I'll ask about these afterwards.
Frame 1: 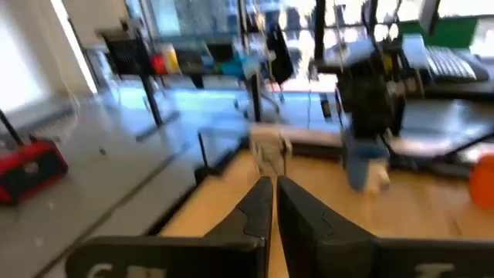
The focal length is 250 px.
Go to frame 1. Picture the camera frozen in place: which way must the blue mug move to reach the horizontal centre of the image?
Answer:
left
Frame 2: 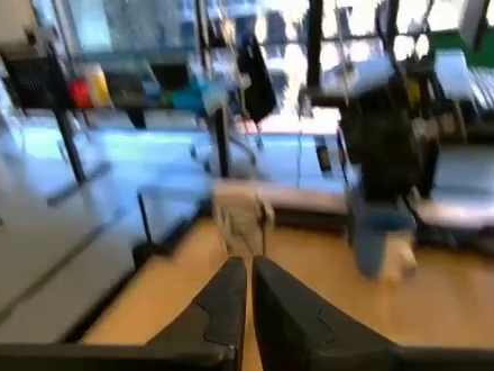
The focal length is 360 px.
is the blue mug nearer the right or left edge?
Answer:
right
